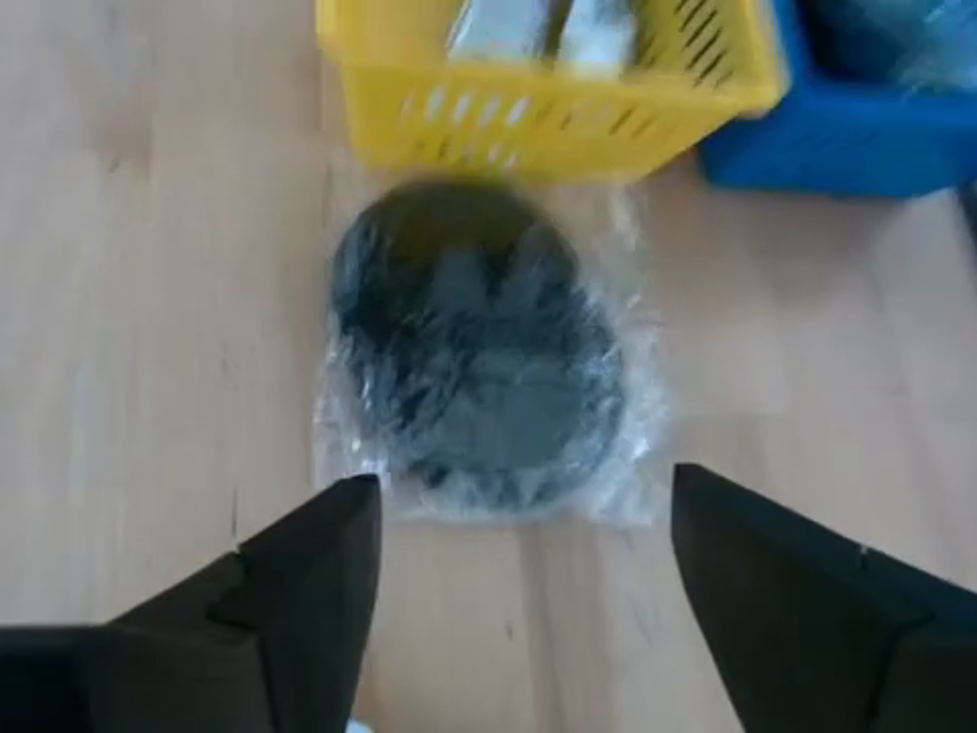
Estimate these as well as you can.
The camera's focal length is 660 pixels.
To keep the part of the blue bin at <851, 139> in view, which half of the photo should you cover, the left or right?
Left
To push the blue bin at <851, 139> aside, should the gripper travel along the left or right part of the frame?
Right
